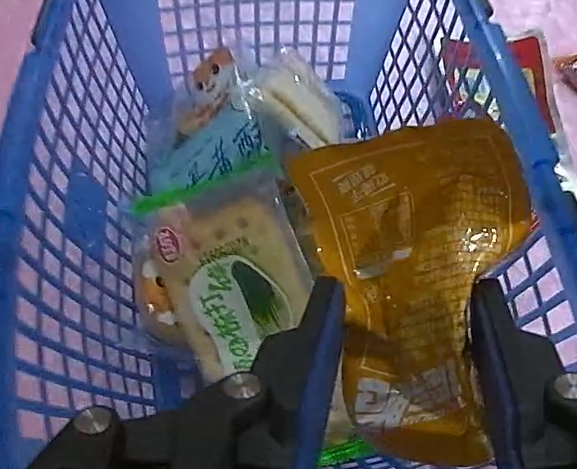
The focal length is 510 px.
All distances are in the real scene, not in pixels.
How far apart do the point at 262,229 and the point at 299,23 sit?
0.405 ft

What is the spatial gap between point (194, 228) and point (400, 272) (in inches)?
4.22

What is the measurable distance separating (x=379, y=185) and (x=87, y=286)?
12.0 centimetres

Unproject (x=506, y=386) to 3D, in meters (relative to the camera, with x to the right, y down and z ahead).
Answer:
(0.034, 0.026, 0.075)

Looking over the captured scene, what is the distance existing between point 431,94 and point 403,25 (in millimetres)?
47

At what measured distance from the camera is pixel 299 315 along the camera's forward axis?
0.189m

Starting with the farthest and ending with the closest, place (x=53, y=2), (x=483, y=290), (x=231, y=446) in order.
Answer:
(x=53, y=2) → (x=483, y=290) → (x=231, y=446)

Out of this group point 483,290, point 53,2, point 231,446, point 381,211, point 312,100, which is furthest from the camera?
point 312,100

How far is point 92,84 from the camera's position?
19.8 cm

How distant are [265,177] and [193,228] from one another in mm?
36

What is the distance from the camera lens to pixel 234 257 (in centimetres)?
19.5

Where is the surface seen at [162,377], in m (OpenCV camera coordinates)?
(-0.060, 0.067, 0.223)

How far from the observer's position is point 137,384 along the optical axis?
0.655ft

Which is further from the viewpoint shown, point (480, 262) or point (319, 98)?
point (319, 98)

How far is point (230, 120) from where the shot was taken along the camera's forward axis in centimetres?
21.3

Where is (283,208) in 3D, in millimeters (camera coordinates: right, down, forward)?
(-2, -10, 200)

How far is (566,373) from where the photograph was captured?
7.4 centimetres

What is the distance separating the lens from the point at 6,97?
29.2cm

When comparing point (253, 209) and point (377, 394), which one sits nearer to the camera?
point (377, 394)

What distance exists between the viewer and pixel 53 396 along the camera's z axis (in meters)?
0.133

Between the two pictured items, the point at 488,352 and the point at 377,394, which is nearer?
the point at 488,352

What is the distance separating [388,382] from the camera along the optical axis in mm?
111

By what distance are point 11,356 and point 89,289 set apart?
65 millimetres
